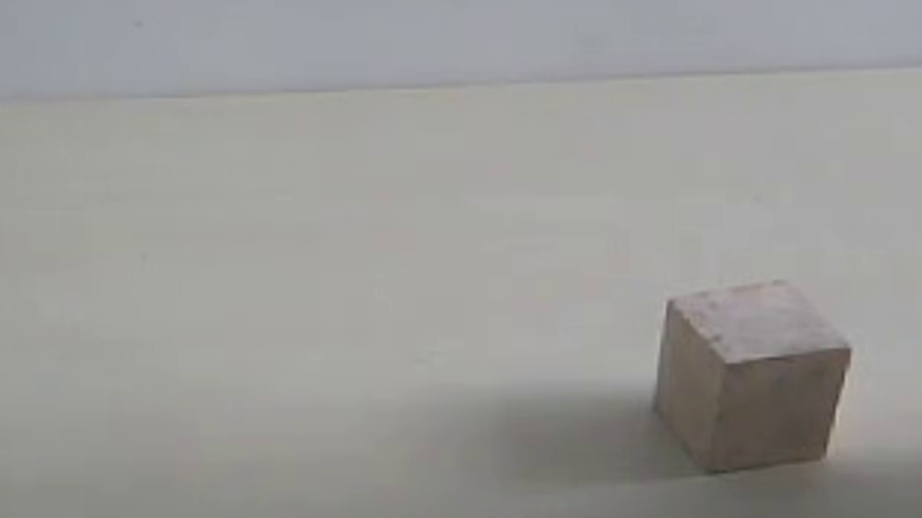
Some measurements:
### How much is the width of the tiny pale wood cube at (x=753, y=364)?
5.4cm.

